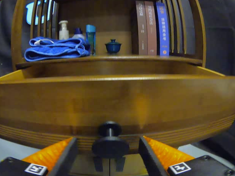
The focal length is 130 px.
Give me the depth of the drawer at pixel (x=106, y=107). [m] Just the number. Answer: 0.130
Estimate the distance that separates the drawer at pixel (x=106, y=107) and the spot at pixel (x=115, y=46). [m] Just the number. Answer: 0.410
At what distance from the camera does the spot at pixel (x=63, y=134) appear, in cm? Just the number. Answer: 14.0
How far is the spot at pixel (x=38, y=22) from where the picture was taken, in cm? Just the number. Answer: 33.7
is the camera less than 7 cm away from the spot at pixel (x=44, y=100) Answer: no
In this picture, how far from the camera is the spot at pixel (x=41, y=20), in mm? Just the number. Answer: 372
